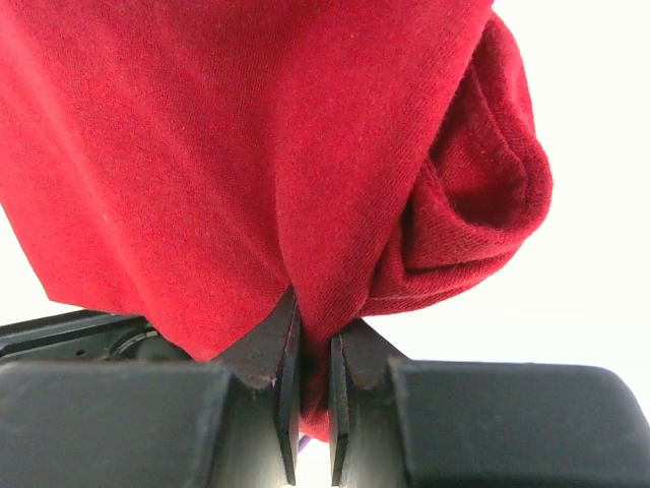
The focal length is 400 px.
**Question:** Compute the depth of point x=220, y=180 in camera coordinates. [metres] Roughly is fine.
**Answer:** 0.14 metres

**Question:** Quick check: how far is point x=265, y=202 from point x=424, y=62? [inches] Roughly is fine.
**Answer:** 3 inches

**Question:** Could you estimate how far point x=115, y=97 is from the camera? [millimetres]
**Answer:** 145 millimetres

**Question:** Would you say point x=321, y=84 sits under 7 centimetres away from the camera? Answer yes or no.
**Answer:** no

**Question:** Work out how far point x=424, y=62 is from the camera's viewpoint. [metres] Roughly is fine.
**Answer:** 0.09 metres

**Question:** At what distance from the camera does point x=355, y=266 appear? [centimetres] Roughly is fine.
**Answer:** 10 centimetres

